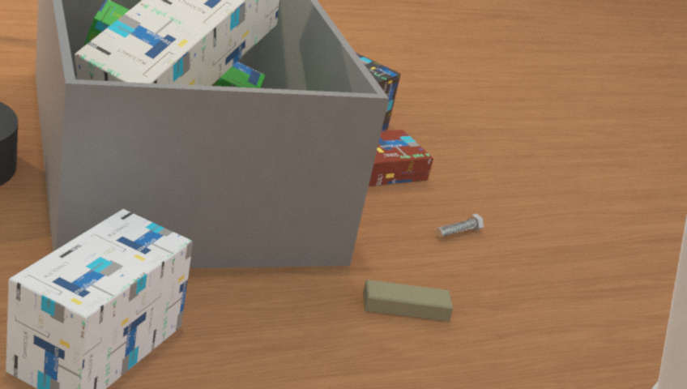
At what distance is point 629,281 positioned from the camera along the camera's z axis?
98.6cm

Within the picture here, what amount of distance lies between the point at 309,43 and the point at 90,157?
306 mm

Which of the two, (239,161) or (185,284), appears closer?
(185,284)

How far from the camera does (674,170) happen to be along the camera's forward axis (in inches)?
48.69

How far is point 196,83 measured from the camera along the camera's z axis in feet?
3.028

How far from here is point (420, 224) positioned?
39.54 inches

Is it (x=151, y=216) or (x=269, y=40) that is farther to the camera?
(x=269, y=40)

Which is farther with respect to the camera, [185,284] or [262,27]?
[262,27]

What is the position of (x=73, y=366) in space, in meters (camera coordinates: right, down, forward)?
(-0.183, 0.116, 0.678)

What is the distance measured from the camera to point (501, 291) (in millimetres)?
927

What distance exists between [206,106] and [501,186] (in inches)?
17.04

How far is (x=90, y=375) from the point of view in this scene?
0.688m

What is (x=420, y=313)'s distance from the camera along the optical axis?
862 mm

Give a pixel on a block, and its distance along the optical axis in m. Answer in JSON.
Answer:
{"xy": [407, 301], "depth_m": 0.856}

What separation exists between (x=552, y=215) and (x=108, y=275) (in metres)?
0.542

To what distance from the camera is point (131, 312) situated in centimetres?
70.8

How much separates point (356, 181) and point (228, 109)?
0.139m

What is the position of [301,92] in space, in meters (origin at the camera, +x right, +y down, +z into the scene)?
(-0.034, -0.082, 0.810)
